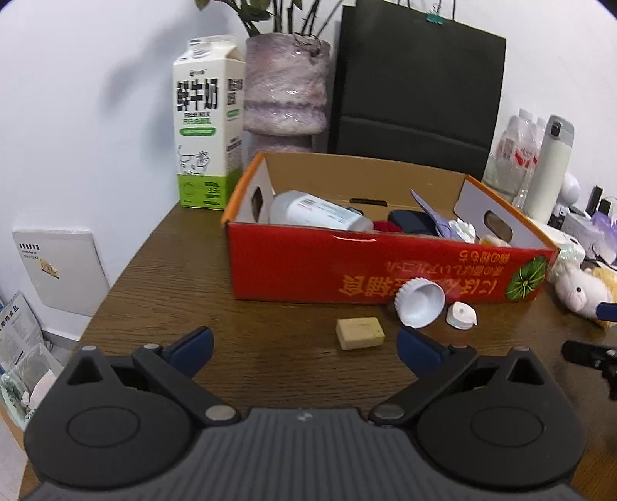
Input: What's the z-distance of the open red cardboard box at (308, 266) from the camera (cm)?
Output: 21.1 cm
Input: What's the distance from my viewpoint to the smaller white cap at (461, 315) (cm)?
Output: 22.3 cm
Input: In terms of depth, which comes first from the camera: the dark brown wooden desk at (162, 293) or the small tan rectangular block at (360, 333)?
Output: the small tan rectangular block
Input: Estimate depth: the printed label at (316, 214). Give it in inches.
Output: 9.1 in
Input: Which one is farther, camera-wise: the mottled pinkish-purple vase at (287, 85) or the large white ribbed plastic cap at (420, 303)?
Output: the mottled pinkish-purple vase
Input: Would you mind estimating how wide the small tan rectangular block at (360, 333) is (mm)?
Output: 24 mm
